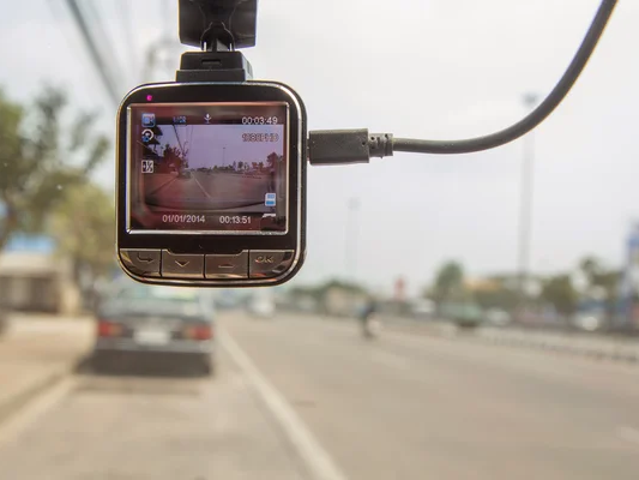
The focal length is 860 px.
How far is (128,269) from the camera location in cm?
206

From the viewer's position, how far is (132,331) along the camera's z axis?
13732 mm

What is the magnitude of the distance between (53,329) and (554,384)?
19203 mm

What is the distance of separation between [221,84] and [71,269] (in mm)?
57000

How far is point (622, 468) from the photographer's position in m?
8.63

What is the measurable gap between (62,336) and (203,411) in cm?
1589

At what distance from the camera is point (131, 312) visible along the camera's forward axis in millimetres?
13795

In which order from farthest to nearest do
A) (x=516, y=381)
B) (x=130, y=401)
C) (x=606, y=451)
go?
1. (x=516, y=381)
2. (x=130, y=401)
3. (x=606, y=451)

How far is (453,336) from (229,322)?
16122 mm

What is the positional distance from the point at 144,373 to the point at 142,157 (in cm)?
1407

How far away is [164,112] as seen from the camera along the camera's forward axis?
2.06m

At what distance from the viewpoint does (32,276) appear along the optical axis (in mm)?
52144

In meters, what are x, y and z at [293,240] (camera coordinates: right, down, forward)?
(-0.06, 0.00, 1.97)

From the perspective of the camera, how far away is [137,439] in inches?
352

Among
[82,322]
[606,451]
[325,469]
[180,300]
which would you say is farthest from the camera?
[82,322]

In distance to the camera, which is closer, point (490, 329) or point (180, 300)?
point (180, 300)

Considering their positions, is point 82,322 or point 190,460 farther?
point 82,322

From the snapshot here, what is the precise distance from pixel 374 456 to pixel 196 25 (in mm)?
7096

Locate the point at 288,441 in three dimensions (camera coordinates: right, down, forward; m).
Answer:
(-0.33, 2.14, 9.14)

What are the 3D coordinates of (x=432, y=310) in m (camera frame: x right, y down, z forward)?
(9.10, 5.66, 69.32)

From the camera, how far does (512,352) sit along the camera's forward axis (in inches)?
1275

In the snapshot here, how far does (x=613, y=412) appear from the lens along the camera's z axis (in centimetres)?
1360
